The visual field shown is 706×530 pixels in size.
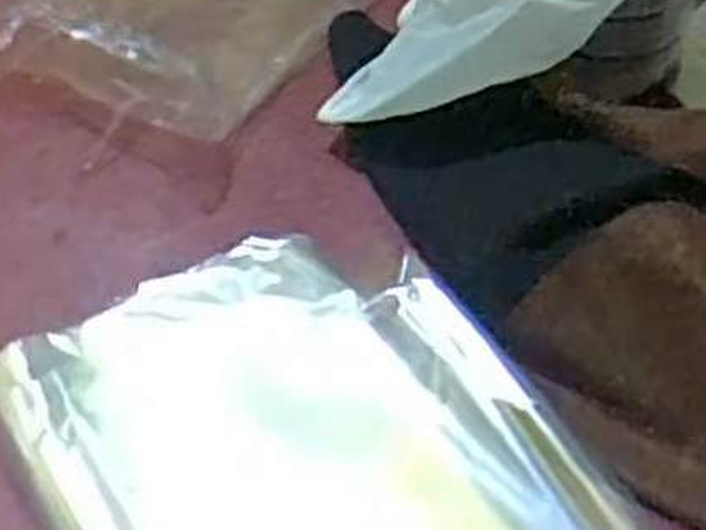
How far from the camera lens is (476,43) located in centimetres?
64.3

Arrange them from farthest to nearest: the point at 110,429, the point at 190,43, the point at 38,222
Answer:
1. the point at 190,43
2. the point at 38,222
3. the point at 110,429

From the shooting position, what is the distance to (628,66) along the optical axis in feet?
2.354

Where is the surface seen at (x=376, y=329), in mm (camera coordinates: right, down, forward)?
(12, 34, 629)

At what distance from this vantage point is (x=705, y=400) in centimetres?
58.8

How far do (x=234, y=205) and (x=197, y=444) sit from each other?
0.175m

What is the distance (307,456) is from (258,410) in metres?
0.035

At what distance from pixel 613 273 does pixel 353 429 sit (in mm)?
155

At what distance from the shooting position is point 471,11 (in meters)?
0.643

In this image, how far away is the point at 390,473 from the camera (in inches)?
22.88

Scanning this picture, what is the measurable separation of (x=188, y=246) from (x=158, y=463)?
0.522 feet

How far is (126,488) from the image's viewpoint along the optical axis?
1.820ft

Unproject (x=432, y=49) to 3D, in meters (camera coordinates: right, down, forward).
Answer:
(0.044, -0.119, 0.655)

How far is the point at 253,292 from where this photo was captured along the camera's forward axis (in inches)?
25.12

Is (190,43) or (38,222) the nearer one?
(38,222)

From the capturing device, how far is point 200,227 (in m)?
0.695

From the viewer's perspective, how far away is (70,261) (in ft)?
2.208

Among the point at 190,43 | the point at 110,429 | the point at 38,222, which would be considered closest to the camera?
the point at 110,429

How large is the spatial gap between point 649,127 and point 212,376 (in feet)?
0.847

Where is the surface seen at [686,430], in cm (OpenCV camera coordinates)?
(16.5, 8.2, 59.3)

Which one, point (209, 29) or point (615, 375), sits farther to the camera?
point (209, 29)

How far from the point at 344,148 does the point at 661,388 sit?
0.244 m

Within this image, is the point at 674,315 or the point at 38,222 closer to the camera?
the point at 674,315
